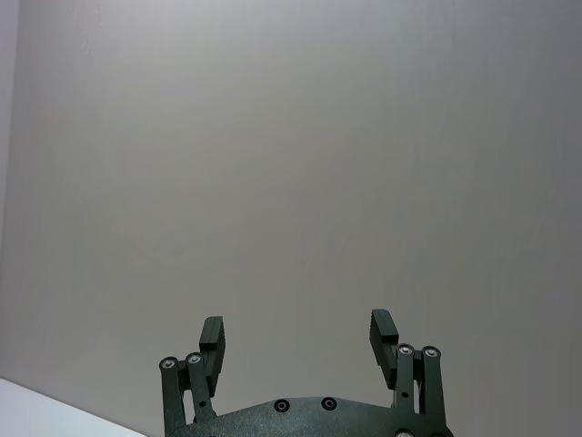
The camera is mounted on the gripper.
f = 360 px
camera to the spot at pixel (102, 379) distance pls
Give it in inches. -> Its depth is about 21.1 in.
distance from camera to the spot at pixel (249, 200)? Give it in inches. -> The depth is 17.1 in.
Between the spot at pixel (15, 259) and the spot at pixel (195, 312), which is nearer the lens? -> The nearer one is the spot at pixel (195, 312).
